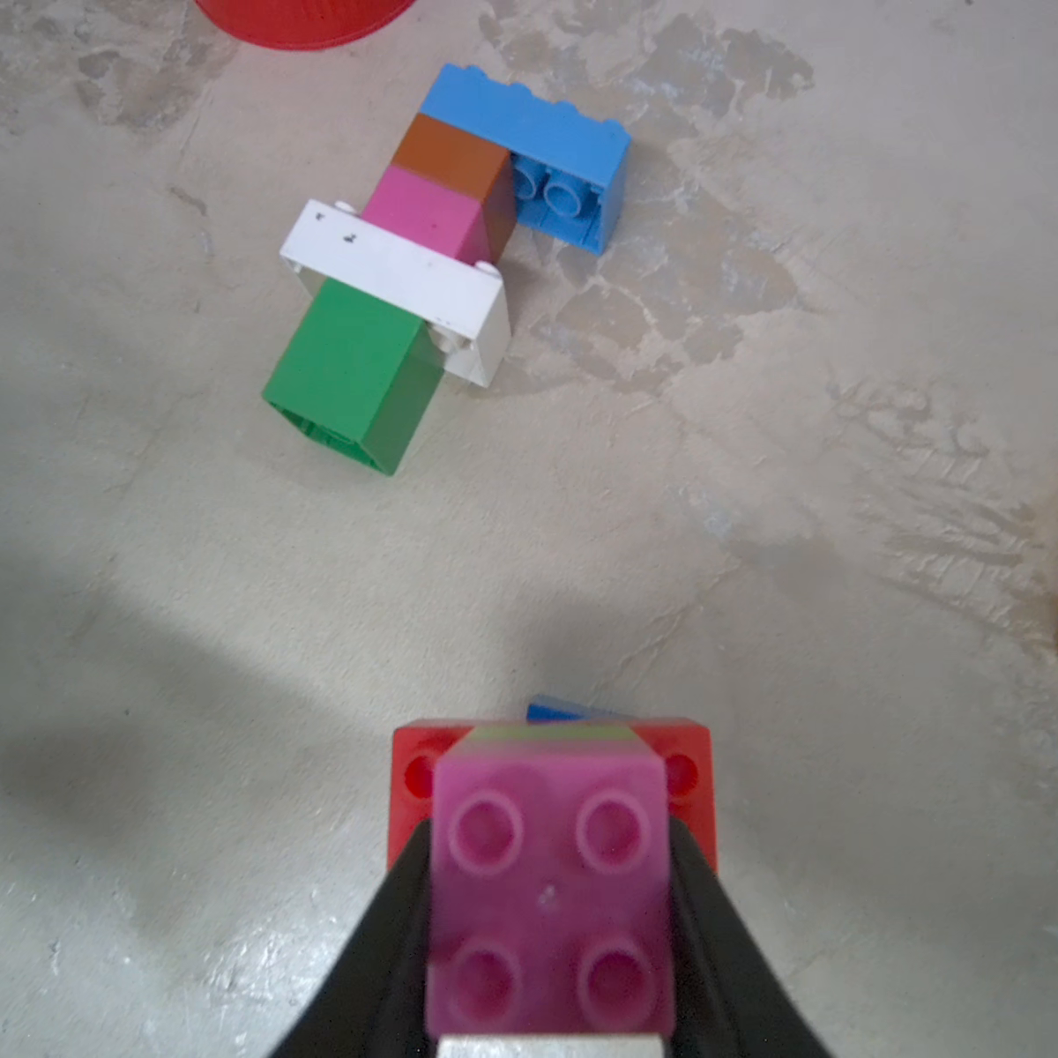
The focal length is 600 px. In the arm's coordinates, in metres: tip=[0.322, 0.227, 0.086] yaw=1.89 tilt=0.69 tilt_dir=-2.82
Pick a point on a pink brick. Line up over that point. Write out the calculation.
Pink brick: at (549, 924)
Where the gripper would land: (556, 863)
Error right in the image: about -0.002 m
Error up in the image: about -0.002 m
Image right, in the arm's axes = (cos(yaw), sin(yaw)) = (cos(1.89), sin(1.89)) = (-0.314, 0.949)
Image up, in the arm's axes = (-sin(yaw), cos(yaw)) = (-0.949, -0.314)
Move = error right * image right + error up * image up = -0.002 * (-0.314, 0.949) + (-0.002) * (-0.949, -0.314) = (0.003, -0.001) m
Goal = tip + move = (0.322, 0.227) + (0.003, -0.001) = (0.325, 0.226) m
Distance to move = sqrt(0.003^2 + (-0.001)^2) = 0.003 m
Lined up already (within 0.02 m)? 0.003 < 0.02, so yes
